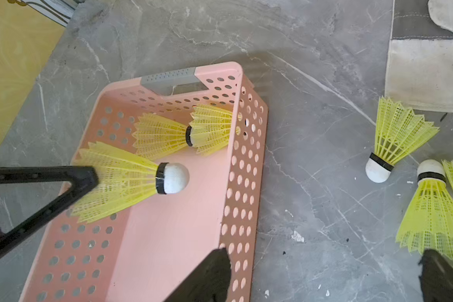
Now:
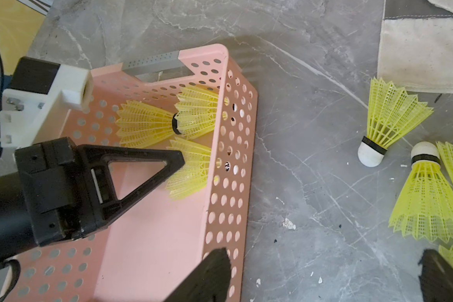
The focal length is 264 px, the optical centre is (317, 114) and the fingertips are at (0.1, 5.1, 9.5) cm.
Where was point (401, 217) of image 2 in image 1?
[408, 233]
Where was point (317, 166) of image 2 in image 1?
[325, 180]
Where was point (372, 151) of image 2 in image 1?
[379, 167]
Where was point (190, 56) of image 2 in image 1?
[206, 72]
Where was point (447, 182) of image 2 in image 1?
[452, 200]
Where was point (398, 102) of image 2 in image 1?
[405, 121]
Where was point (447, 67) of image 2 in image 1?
[452, 87]
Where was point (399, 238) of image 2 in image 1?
[405, 253]
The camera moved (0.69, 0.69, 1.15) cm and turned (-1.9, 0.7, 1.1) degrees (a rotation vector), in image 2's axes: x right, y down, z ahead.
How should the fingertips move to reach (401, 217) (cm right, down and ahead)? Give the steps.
Same point in image 1: (408, 233)
Lens distortion: small
Without the rotation = (408, 233) rotated by (1.9, -0.7, -1.1) degrees = (405, 220)
Shift in x = 405 - 401 = 4 px, too small to triangulate
Depth ≈ 22.2 cm
Right of the camera ≈ 7.0 cm
Down from the camera ≈ 8.1 cm
From the fingertips = (right, down, depth) - fingertips = (7.0, 8.1, 22.2) - (0.1, 5.1, 9.5) = (6.9, 3.0, 12.7) cm
Between the fingers? no
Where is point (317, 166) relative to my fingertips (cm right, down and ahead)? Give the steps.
Same point in image 1: (325, 180)
Lens distortion: small
Without the rotation = (325, 180) rotated by (1.9, -0.7, -1.1) degrees = (323, 171)
Shift in x = 323 - 317 = 6 px, too small to triangulate
Depth ≈ 29.5 cm
Right of the camera ≈ -0.1 cm
Down from the camera ≈ 5.4 cm
From the fingertips = (right, down, depth) - fingertips = (-0.1, 5.4, 29.5) - (0.1, 5.1, 9.5) = (-0.2, 0.3, 20.0) cm
Between the fingers? no
